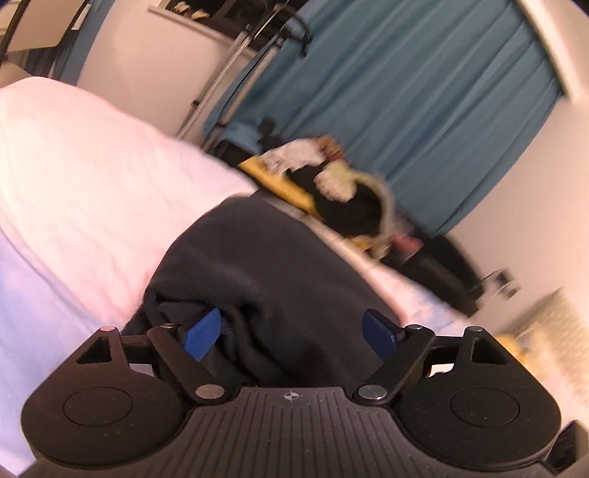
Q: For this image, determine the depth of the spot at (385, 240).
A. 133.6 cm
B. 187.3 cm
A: A
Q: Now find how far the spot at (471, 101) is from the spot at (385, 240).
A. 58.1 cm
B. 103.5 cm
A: B
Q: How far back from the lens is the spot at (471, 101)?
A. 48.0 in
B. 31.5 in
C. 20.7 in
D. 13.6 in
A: A
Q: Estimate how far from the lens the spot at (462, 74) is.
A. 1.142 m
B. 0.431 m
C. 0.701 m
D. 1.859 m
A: A
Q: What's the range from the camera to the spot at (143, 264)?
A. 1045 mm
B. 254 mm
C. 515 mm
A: B
